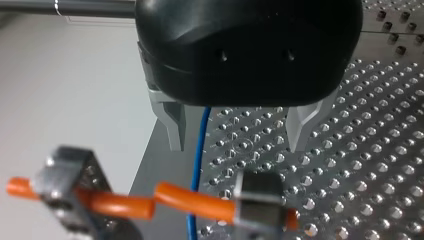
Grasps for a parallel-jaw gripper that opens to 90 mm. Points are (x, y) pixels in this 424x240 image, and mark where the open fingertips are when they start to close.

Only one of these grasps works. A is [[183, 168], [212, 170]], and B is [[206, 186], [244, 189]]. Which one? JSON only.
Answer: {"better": "A", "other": "misses"}

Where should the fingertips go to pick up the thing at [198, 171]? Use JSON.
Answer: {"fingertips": [[183, 150], [216, 153]]}

